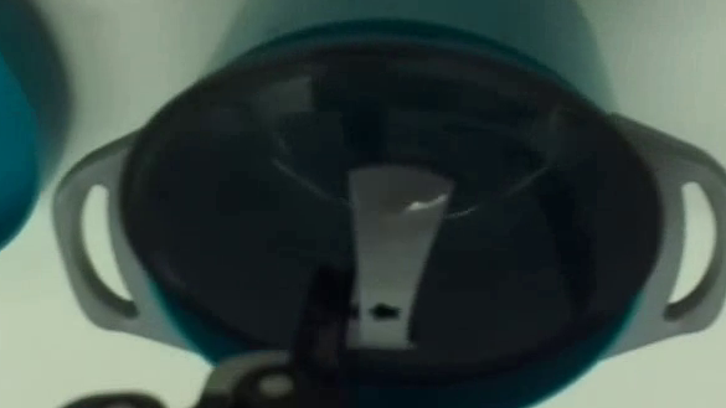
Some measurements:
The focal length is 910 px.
depth from camera for the dark lid at pixel (400,206)
Use centimeters. No need to be exact. Spell it out. -> seventeen centimetres
What distance is there between the dark lid at pixel (400,206) and the spot at pixel (360,323) (centimeters)? No need to be exact. Spell it out. -> three centimetres
What's the camera's distance to the spot at pixel (134,192) (centimeters)? No need to be exact. Spell it out. -> nineteen centimetres
What is the direct line distance between the spot at pixel (679,135) and the spot at pixel (626,41) (centimeters)? No need to be exact. Spell it out. -> four centimetres
Depth reading at the spot at pixel (459,182) (centimeters)? No need to be exact. Spell it out. -> eighteen centimetres
For this image, determine the depth of the spot at pixel (626,41). Use centimeters. No need to be exact. Spell it out. -> twenty-five centimetres
Give the depth of the spot at pixel (367,306) relative to the camera. Use centimeters. No need to be exact. Spell it out. -> eighteen centimetres
Based on this photo, what's the distance between the spot at pixel (134,192) and the spot at pixel (222,115) (centimeters)? No need to be exact. Spell it out. -> three centimetres
